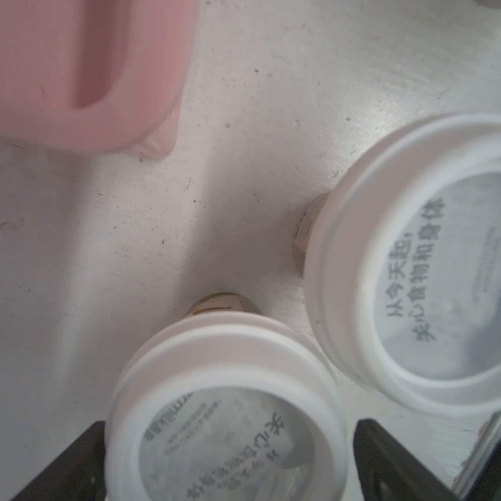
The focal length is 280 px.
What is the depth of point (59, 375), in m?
0.151
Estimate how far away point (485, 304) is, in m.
0.073
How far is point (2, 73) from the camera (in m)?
0.117
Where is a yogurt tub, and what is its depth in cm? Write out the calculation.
Pixel: (445, 247)
Edges: (445, 115), (445, 415)
Span in pixels = 415 - 115 = 300 px
Actual span ≈ 7.1 cm
Distance = focal length × actual span / span in pixels = 280 × 7.1 / 300 = 6.6 cm
